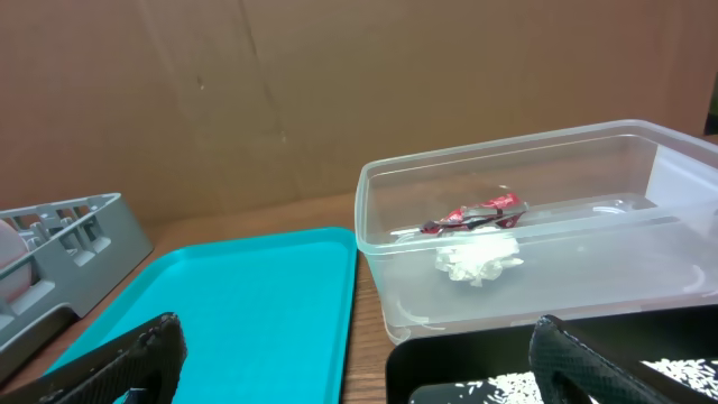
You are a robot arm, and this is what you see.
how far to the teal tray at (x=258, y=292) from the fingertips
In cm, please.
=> 36.3
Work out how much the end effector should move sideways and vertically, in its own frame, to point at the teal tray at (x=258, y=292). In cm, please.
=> left by 11.7 and down by 20.7
